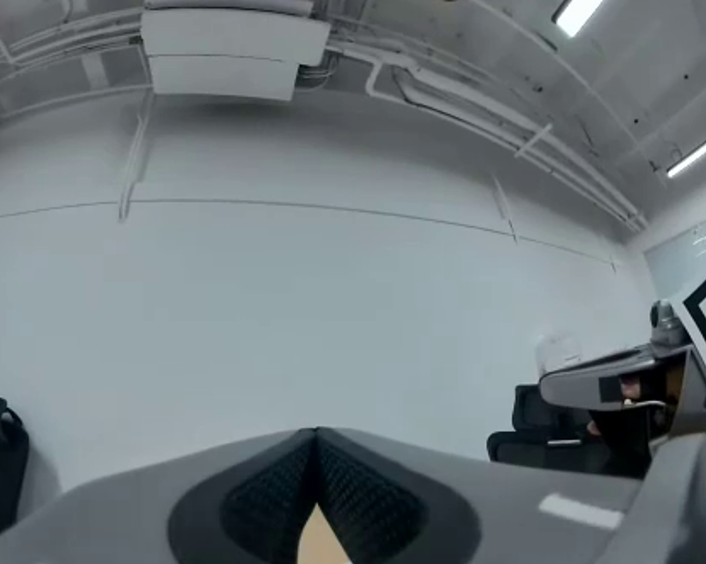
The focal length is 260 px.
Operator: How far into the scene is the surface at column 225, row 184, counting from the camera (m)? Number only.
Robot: 1.2
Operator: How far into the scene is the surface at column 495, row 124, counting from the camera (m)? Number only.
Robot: 1.7
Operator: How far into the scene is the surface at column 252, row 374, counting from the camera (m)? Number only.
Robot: 0.9
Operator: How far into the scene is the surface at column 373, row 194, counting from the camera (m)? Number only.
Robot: 1.6
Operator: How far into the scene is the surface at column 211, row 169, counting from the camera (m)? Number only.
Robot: 1.2
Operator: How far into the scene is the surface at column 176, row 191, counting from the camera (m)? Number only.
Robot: 1.1
